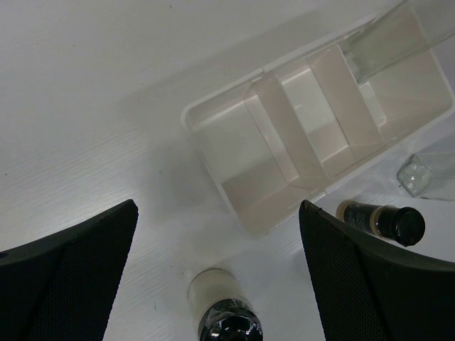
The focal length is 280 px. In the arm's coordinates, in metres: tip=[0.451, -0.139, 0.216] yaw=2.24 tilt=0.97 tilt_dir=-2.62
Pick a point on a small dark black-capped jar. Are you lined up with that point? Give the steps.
Small dark black-capped jar: pixel (402, 225)
Spot straight below the gripper: (188, 198)
Offset right in the picture ≈ 0.214 m
Offset up in the picture ≈ -0.026 m
Picture right, in the arm's axes = (cos(yaw), sin(yaw)) = (cos(2.24), sin(2.24)) = (-0.620, 0.784)
Picture up, in the arm's axes = (-sin(yaw), cos(yaw)) = (-0.784, -0.620)
Move = offset right × picture right + offset up × picture up = 0.214 × (-0.620, 0.784) + (-0.026) × (-0.784, -0.620) = (-0.112, 0.184) m
New position = tip + move = (0.451, -0.139) + (-0.112, 0.184) = (0.339, 0.045) m
Length of the move = √((-0.112)² + 0.184²) = 0.215 m
Lined up (within 0.02 m)? 0.215 ≥ 0.02, so no
